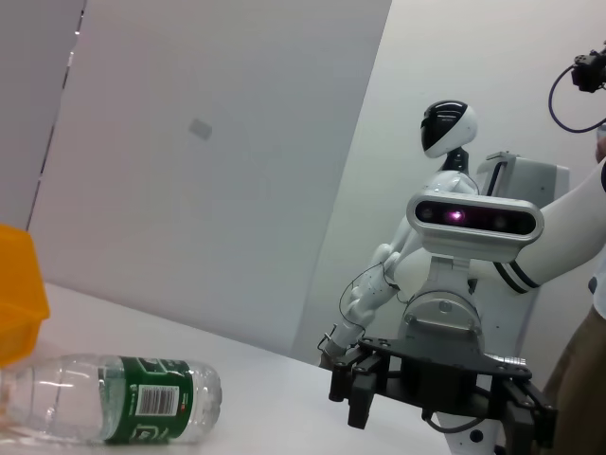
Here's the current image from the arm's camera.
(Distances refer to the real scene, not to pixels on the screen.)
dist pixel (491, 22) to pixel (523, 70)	0.9 feet
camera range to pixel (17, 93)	2.4 feet
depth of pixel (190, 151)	2.6 feet
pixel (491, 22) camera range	8.8 feet
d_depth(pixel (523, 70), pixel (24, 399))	7.5 feet
